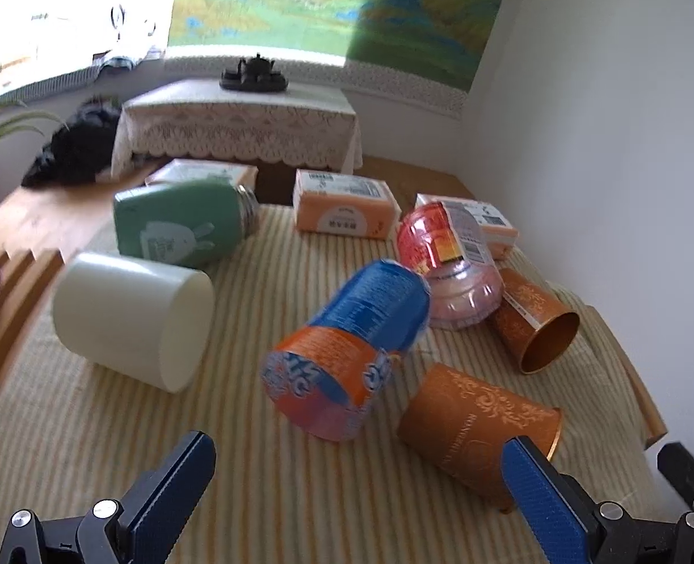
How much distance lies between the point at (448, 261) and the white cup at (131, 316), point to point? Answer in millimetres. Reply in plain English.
~220 mm
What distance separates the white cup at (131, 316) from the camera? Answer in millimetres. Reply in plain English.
About 160 mm from the camera.
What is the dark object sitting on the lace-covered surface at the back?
A teapot on a tray
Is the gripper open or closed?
Open
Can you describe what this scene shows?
A table with a striped cloth holds several containers lying on their sides, including a white cylinder, a green bottle, copper-coloured cups and a blue and orange container, with small boxes behind them. Further back is a lace-covered surface with a dark teapot on a tray, and a colourful picture hangs near a bright window. Two dark gripper fingers reach in from the bottom of the view.
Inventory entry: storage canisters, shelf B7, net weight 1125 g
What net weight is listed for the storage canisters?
1125 g
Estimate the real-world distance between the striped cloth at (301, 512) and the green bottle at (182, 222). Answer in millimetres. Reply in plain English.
Just about 221 mm.
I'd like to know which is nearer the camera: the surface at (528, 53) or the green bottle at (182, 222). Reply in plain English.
Going with the green bottle at (182, 222).
